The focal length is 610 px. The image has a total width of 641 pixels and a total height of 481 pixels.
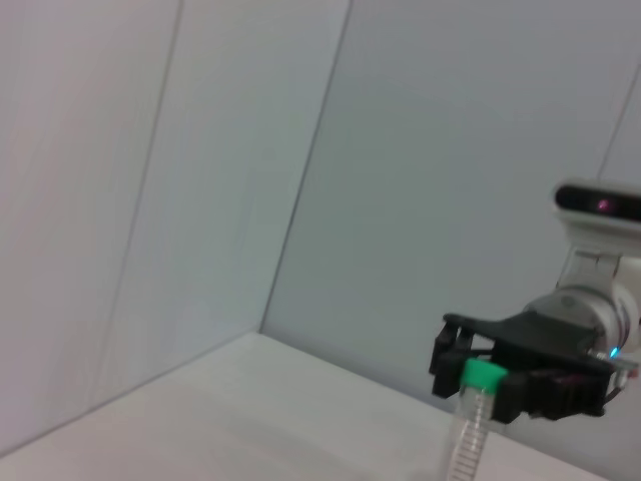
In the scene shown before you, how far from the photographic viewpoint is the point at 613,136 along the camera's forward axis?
77.8 centimetres

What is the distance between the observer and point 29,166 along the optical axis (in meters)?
0.429

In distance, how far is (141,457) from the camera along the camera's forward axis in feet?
1.842

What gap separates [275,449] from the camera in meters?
0.640

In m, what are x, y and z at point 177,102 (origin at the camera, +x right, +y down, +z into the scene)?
(-0.125, -0.130, 0.564)

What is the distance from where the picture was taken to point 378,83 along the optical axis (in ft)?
2.846

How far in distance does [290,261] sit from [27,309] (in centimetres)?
50.0

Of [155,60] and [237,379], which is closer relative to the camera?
[155,60]

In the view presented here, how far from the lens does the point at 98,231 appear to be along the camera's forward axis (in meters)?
0.522

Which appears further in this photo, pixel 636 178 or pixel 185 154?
pixel 636 178

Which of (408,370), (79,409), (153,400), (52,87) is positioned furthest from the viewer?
(408,370)

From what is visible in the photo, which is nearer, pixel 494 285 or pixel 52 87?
pixel 52 87

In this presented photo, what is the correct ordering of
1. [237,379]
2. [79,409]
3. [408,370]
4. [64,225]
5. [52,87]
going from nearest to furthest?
[52,87]
[64,225]
[79,409]
[237,379]
[408,370]

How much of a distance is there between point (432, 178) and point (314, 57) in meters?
0.231

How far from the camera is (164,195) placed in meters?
0.595

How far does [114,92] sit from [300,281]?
19.94 inches

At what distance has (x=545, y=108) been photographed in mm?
800

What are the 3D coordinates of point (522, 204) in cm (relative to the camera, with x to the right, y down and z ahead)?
(27.9, -5.2, 82.1)

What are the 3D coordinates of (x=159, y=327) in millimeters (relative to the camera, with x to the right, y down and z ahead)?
(-169, 92, 674)

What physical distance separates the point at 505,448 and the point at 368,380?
20.4 centimetres

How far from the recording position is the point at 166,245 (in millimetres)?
629

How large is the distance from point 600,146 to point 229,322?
53.8cm

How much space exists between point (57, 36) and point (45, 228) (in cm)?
14.1
